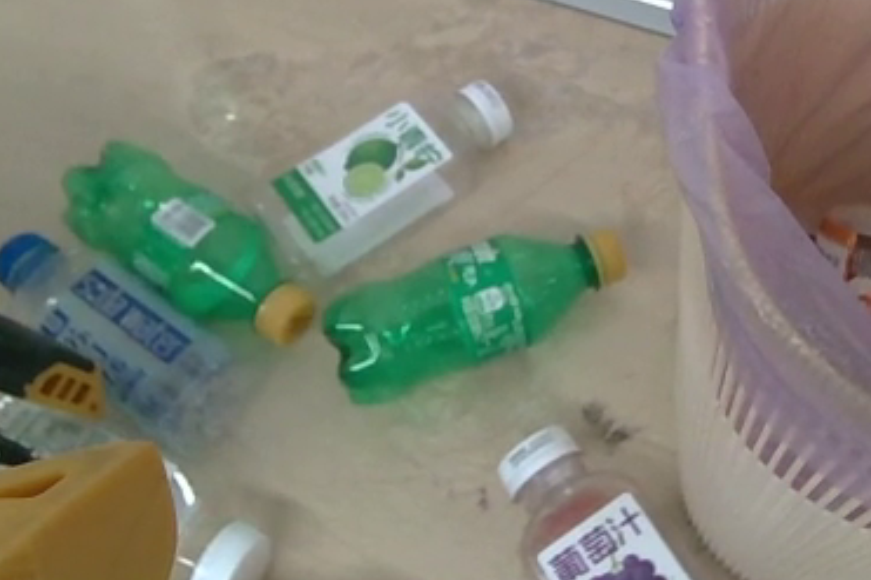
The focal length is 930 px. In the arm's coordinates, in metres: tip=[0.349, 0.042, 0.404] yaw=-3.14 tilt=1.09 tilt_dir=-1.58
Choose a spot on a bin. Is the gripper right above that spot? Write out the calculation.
Bin: at (764, 442)
Where the gripper would land: below the picture
Error right in the picture ≈ 0.058 m
Error up in the picture ≈ 0.060 m
Picture right, in the arm's axes = (cos(yaw), sin(yaw)) = (cos(-3.14), sin(-3.14)) = (-1.000, -0.002)
Picture up, in the arm's axes = (-sin(yaw), cos(yaw)) = (0.002, -1.000)
Move = error right × picture right + error up × picture up = 0.058 × (-1.000, -0.002) + 0.060 × (0.002, -1.000) = (-0.058, -0.060) m
Goal = tip + move = (0.349, 0.042) + (-0.058, -0.060) = (0.291, -0.018) m
Distance to move = √((-0.058)² + (-0.060)²) = 0.083 m
Lined up (within 0.02 m)? 0.083 ≥ 0.02, so no
